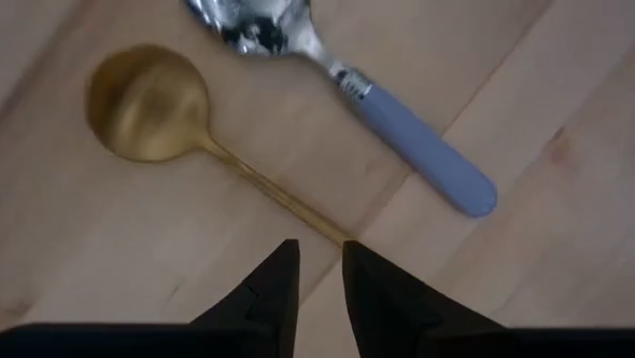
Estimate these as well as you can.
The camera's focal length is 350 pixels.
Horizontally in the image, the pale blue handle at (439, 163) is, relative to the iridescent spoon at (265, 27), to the right.
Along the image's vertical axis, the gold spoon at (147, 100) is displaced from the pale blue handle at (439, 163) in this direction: up.
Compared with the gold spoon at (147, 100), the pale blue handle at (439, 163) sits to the right in the photo.
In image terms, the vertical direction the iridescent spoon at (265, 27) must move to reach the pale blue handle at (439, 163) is down.
